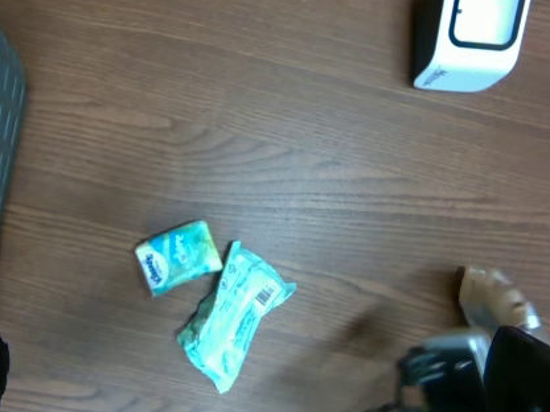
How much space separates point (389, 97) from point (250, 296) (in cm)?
26.8

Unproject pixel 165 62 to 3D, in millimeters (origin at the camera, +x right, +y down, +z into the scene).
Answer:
(-116, -152, 444)

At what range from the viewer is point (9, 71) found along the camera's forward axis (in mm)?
353

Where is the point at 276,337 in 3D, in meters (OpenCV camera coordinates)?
(0.001, 0.138, 0.454)

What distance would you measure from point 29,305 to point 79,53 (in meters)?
0.26

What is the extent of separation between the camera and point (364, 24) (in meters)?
0.49

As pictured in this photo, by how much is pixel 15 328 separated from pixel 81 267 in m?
0.09

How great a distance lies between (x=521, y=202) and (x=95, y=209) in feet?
1.55

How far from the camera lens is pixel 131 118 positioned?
0.43 metres

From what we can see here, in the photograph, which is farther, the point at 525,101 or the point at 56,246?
the point at 525,101

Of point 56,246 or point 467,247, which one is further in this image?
point 467,247

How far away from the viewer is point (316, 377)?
0.46m

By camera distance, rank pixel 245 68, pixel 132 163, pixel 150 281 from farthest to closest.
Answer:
pixel 245 68 → pixel 132 163 → pixel 150 281

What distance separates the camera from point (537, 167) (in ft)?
1.72

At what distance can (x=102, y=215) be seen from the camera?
1.392 ft

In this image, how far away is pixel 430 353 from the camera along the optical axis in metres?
0.35

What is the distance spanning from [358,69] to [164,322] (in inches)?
13.60

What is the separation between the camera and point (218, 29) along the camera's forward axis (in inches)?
18.01

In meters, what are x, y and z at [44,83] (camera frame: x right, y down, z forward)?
(-0.238, -0.126, 0.418)

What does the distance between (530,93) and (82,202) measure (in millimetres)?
520

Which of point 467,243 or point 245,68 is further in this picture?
point 467,243

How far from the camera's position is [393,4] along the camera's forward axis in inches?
19.66

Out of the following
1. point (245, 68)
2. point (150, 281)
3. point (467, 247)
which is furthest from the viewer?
point (467, 247)
